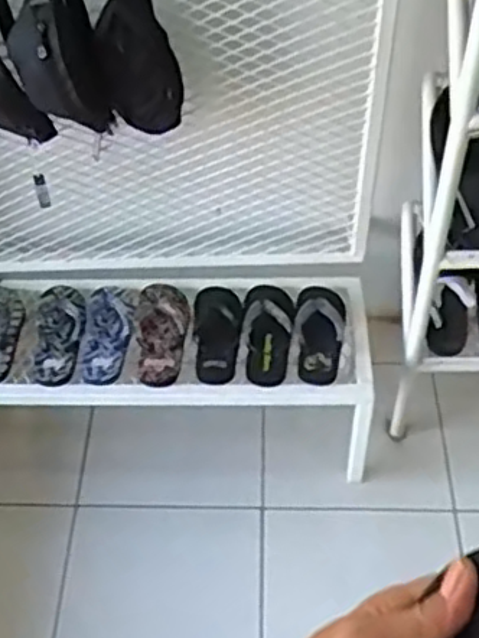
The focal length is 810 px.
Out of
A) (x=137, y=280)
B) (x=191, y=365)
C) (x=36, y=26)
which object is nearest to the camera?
(x=36, y=26)

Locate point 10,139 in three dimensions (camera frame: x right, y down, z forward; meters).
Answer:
(-0.424, -0.331, 1.520)

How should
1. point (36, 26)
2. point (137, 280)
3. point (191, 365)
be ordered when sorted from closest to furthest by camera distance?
point (36, 26)
point (191, 365)
point (137, 280)

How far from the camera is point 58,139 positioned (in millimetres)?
1530

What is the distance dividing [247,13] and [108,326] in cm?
64.1

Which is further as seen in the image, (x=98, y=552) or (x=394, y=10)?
(x=98, y=552)

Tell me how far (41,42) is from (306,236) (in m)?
0.656

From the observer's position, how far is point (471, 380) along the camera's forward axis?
181.9cm

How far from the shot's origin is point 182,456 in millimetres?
1692

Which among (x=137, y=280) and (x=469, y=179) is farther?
(x=137, y=280)

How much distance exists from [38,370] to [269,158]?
0.605 metres

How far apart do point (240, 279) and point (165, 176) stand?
0.914 ft

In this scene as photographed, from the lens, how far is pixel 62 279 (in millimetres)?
1727

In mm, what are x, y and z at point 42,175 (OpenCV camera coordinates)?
(-384, -277, 1595)

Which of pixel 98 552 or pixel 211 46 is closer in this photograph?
pixel 211 46

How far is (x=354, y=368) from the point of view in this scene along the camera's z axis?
158.0 centimetres

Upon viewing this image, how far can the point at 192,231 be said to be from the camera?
1697 millimetres

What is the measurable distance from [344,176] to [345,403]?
439 millimetres

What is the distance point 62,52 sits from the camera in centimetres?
136.9

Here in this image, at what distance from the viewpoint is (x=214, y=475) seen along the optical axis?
171.7 centimetres

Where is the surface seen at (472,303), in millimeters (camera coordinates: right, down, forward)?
(457, -27, 1625)

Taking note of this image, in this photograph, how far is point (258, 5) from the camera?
1369 millimetres

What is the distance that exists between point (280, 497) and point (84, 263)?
2.144 ft
